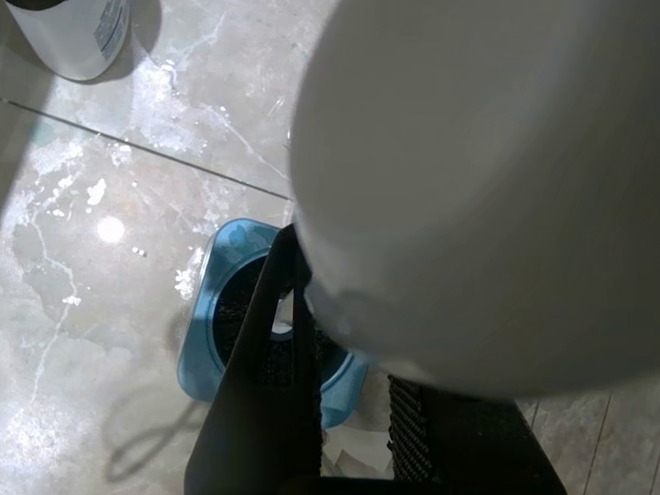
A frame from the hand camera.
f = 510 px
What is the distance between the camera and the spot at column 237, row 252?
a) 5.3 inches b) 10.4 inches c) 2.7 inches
b) 10.4 inches
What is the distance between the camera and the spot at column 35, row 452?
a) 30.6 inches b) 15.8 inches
b) 15.8 inches
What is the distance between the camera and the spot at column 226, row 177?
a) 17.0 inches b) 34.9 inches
a) 17.0 inches
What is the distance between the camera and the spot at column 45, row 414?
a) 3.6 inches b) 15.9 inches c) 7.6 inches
b) 15.9 inches
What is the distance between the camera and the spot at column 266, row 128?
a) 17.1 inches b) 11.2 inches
a) 17.1 inches
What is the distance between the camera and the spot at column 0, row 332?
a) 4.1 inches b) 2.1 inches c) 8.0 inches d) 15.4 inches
d) 15.4 inches
